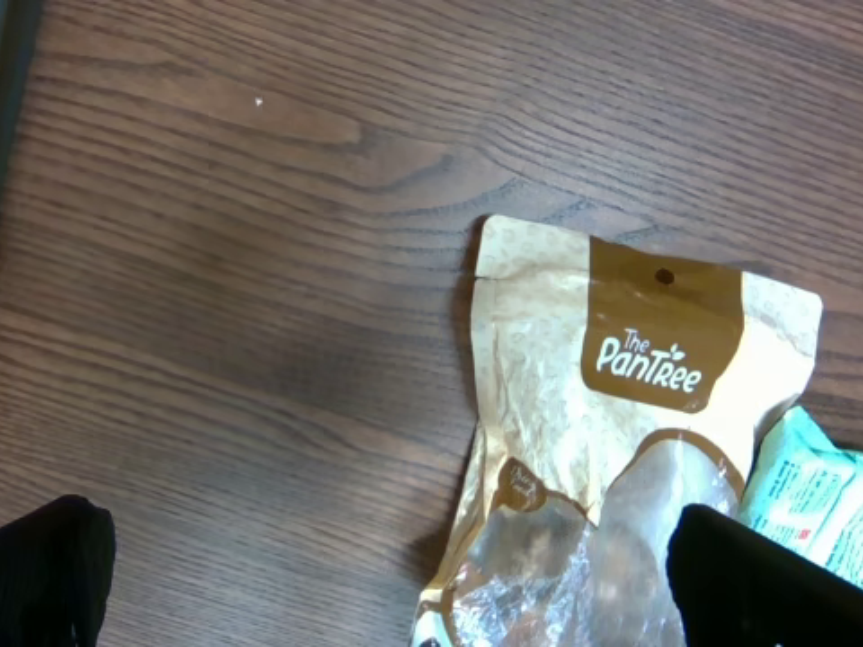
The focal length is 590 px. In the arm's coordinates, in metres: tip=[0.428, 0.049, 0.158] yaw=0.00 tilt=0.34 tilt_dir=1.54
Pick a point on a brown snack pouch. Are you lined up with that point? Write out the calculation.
Brown snack pouch: pixel (642, 349)
Spot straight below the gripper: (377, 358)
Gap right in the image ≈ 0.104 m
Gap up in the image ≈ 0.011 m
Image right, in the arm's axes = (cos(yaw), sin(yaw)) = (cos(0.00), sin(0.00)) = (1.000, 0.000)
Image up, in the arm's axes = (-sin(yaw), cos(yaw)) = (0.000, 1.000)
Move = gap right * image right + gap up * image up = 0.104 * (1.000, 0.000) + 0.011 * (0.000, 1.000) = (0.104, 0.011) m
Goal = tip + move = (0.428, 0.049) + (0.104, 0.011) = (0.532, 0.060) m
Distance to move = sqrt(0.104^2 + 0.011^2) = 0.105 m
Lined up (within 0.02 m)? 0.105 >= 0.02, so no
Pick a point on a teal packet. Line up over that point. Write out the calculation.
Teal packet: pixel (851, 505)
Spot straight below the gripper: (377, 358)
Gap right in the image ≈ 0.198 m
Gap up in the image ≈ -0.055 m
Image right, in the arm's axes = (cos(yaw), sin(yaw)) = (cos(0.00), sin(0.00)) = (1.000, 0.000)
Image up, in the arm's axes = (-sin(yaw), cos(yaw)) = (0.000, 1.000)
Move = gap right * image right + gap up * image up = 0.198 * (1.000, 0.000) + (-0.055) * (0.000, 1.000) = (0.198, -0.055) m
Goal = tip + move = (0.428, 0.049) + (0.198, -0.055) = (0.626, -0.006) m
Distance to move = sqrt(0.198^2 + (-0.055)^2) = 0.205 m
Lined up to begin with (within 0.02 m)? 0.205 >= 0.02, so no
